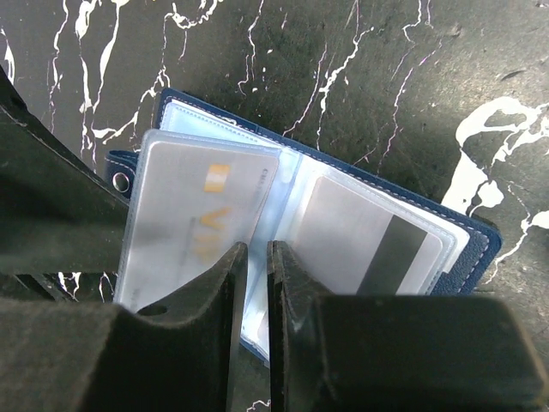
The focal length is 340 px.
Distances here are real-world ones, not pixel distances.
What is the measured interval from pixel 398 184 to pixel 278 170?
0.047 m

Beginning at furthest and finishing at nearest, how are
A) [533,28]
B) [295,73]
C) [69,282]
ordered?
[69,282] → [295,73] → [533,28]

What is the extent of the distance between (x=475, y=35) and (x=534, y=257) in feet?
0.244

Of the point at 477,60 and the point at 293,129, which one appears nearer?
the point at 477,60

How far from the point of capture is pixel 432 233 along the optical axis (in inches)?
4.54

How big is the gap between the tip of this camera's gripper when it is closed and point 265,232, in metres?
0.008

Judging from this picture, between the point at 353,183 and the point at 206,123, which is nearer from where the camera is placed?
the point at 353,183

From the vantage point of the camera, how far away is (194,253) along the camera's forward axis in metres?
0.131

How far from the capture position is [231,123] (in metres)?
0.151

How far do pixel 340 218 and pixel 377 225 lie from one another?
1.4 centimetres

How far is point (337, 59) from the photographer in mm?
129

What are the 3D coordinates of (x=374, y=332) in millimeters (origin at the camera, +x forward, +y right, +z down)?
(32, 10, 12)

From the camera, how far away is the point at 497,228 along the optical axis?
11.3 cm

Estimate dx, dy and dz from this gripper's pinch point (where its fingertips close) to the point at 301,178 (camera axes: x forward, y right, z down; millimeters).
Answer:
(-11, 19, -29)

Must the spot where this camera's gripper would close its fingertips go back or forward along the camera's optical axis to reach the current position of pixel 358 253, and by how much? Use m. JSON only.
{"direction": "back", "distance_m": 0.019}

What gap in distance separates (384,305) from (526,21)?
0.375 ft

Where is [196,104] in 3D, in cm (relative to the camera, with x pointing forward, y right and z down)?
(16.1, -3.7, -5.0)

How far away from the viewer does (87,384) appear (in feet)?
0.094

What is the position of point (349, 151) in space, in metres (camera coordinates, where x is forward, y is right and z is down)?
(0.133, 0.029, -0.023)

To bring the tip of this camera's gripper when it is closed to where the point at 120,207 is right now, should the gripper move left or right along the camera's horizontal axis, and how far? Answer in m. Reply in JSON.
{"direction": "left", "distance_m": 0.049}

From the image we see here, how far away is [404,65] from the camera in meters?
0.119

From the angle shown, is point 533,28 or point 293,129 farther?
point 293,129

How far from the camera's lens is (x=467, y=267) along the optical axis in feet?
0.372

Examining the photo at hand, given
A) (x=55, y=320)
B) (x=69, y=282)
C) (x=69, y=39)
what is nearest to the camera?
(x=55, y=320)

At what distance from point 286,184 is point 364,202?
0.033 meters

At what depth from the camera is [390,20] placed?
0.388 ft

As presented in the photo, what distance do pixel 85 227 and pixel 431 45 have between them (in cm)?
13.9
